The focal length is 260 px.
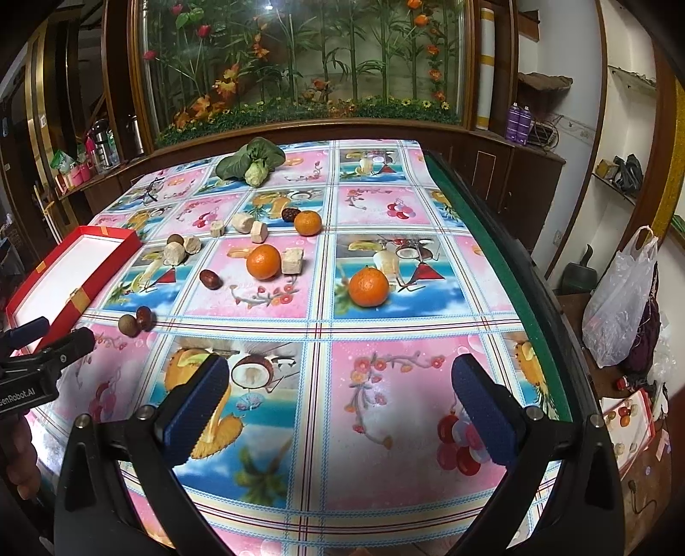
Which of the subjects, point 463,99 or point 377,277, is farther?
point 463,99

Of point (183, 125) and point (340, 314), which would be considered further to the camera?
point (183, 125)

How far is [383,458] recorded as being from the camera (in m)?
0.128

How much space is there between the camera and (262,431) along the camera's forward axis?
0.468ft

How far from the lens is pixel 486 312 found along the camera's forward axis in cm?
20.8

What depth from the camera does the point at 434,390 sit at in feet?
0.525

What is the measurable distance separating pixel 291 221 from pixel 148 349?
0.738 feet

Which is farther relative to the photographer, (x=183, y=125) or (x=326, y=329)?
(x=183, y=125)

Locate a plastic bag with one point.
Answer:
(621, 300)

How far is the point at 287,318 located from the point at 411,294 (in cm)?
10.9

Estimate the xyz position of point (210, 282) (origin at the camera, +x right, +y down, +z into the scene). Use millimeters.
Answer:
(-125, 0, 234)

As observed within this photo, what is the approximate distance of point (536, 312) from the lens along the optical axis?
0.655 ft

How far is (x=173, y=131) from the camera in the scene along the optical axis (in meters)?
1.077

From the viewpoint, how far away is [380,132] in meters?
1.084

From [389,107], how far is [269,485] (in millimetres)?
1381

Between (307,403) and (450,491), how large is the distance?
0.355 ft

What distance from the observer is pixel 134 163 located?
1.059m

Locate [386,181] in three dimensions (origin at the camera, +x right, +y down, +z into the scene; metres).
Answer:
(0.080, -0.170, 0.422)
